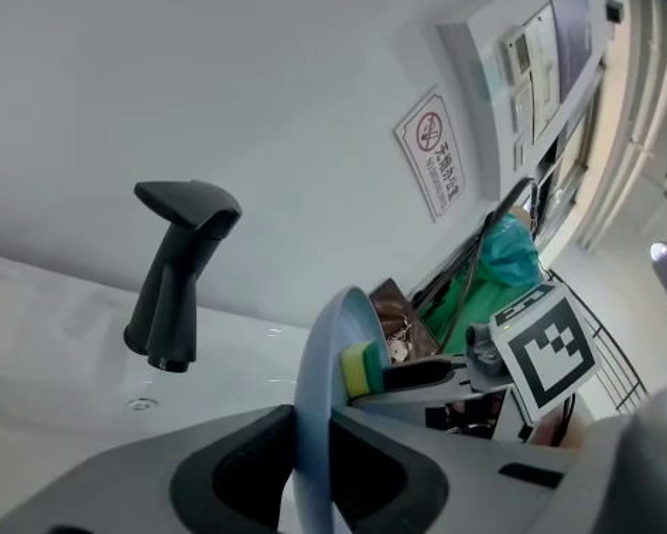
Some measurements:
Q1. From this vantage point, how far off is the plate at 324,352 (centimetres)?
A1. 9.7

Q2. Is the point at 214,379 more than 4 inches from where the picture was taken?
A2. Yes.

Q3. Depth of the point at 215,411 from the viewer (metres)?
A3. 0.199

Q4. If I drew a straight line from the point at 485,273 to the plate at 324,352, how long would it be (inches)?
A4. 27.2

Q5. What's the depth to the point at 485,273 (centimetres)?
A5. 60.3

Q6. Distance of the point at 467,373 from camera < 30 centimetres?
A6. Yes.

